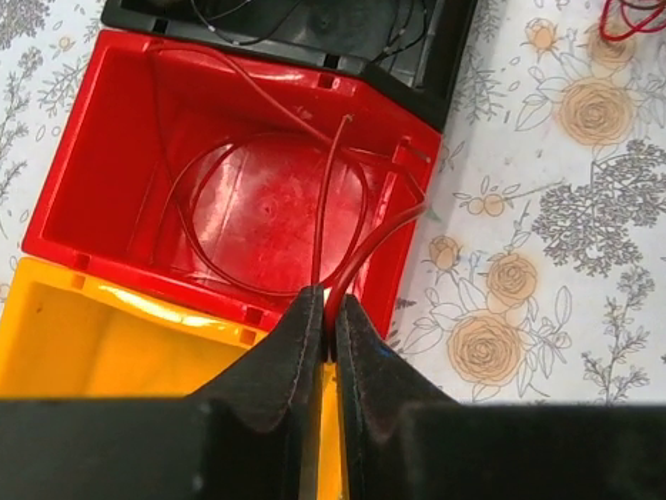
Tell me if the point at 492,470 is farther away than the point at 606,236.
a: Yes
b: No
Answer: b
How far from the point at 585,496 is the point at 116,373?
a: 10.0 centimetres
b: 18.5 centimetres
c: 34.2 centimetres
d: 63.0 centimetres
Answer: c
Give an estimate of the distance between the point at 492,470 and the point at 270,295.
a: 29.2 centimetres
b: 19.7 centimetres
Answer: a
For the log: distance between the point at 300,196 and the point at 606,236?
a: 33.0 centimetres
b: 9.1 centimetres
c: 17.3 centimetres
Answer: c
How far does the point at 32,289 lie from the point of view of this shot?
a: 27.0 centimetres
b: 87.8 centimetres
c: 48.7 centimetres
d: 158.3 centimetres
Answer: a
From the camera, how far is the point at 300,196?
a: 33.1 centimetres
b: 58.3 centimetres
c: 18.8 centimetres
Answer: a
